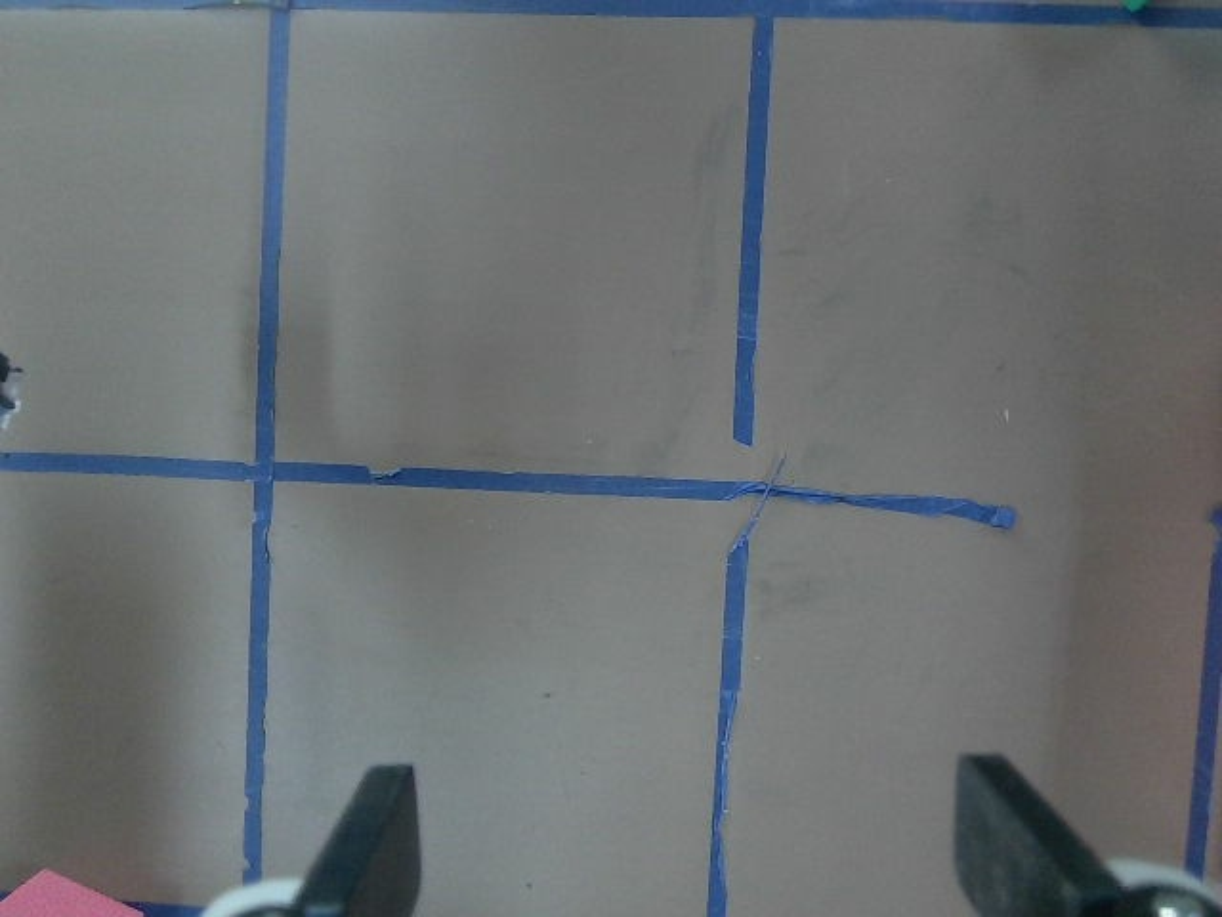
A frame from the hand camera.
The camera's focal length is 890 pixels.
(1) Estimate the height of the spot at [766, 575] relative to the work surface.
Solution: It's 0.0 inches up.
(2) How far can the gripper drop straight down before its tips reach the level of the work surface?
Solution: The tips are 11.2 inches up.
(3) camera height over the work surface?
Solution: The camera is at 17.5 inches.
